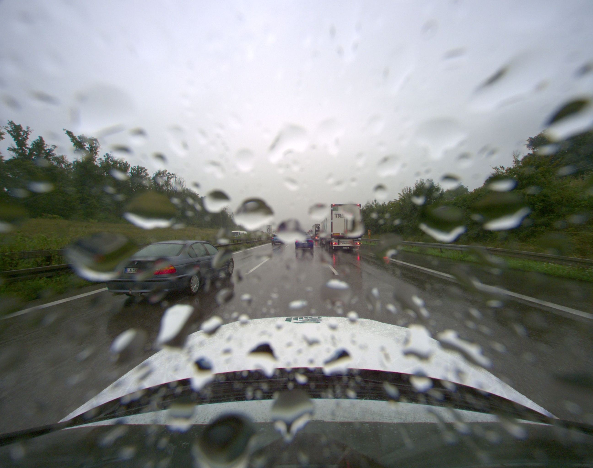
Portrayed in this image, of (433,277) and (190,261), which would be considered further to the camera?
(433,277)

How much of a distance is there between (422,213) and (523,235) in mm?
10917

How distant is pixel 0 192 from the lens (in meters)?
34.4

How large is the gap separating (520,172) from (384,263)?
402 inches

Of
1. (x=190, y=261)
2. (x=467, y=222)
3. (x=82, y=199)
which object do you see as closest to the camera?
(x=190, y=261)

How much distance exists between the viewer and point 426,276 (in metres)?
7.72

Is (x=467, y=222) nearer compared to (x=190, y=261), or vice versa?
(x=190, y=261)

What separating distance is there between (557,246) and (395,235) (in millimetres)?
20761

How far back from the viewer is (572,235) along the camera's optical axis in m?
10.8

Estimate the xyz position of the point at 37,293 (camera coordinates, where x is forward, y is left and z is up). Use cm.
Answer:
(567, 673, -155)

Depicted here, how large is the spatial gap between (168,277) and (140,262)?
634 mm

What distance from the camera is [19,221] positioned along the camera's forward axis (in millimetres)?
30625

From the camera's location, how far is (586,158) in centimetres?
6203

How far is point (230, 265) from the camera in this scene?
329 inches

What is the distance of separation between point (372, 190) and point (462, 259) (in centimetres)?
842

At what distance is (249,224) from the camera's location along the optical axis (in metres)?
52.7

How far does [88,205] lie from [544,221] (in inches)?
3010

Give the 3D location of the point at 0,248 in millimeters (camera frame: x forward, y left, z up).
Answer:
(5524, 7480, -396)

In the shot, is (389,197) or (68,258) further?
(389,197)

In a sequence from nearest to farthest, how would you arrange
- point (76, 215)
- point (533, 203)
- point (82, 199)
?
point (533, 203), point (76, 215), point (82, 199)

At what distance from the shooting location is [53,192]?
43.4 m

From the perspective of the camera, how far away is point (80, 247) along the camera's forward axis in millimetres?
7447

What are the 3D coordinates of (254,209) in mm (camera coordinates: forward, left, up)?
(52651, 10845, 5516)
